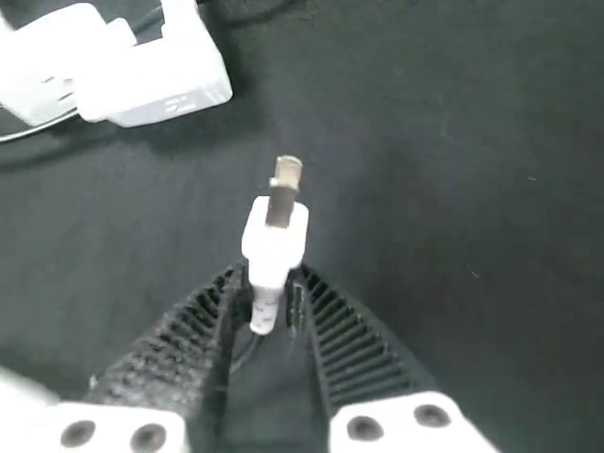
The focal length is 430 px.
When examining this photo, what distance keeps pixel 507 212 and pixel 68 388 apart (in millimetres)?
184

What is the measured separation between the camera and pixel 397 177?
168 millimetres

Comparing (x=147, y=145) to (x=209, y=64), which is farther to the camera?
(x=147, y=145)

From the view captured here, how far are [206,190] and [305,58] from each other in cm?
6.9

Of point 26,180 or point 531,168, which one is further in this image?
point 26,180

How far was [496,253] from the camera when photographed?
0.524 feet

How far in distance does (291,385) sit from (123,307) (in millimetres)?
74

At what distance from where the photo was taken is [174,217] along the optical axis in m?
0.176

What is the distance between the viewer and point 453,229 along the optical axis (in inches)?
6.41

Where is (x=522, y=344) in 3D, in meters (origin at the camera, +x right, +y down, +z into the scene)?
(0.081, 0.044, 0.154)

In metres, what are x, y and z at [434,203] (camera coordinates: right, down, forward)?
(0.053, -0.007, 0.165)

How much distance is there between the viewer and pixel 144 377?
86 millimetres

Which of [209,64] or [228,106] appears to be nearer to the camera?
[209,64]

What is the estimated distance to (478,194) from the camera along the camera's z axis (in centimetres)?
16.3

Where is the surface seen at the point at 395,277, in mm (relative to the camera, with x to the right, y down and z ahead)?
(38, 22, 163)

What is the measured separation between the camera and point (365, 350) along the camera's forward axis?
0.094m

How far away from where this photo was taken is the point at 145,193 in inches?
7.06

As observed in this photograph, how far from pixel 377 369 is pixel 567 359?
102mm

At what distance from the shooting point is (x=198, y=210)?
0.176 m

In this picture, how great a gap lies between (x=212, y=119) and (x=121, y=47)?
0.142 ft

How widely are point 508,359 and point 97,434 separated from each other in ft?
0.449
